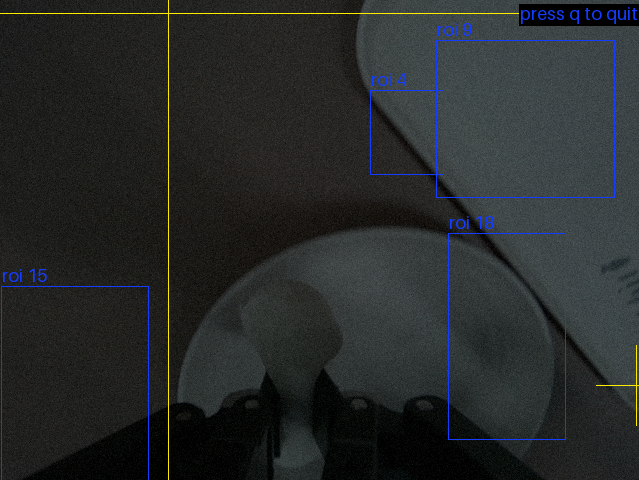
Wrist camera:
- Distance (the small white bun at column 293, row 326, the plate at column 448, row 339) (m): 0.128
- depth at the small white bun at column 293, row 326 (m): 0.122
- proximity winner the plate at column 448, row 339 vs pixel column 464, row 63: pixel column 464, row 63
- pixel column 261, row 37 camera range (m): 0.162
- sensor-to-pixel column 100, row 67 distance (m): 0.161
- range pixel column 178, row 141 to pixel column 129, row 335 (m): 0.105
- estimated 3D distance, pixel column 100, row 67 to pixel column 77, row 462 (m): 0.148
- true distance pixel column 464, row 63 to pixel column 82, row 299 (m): 0.214
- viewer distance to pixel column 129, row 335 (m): 0.202
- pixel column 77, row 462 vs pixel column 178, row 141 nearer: pixel column 77, row 462
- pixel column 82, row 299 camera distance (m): 0.193
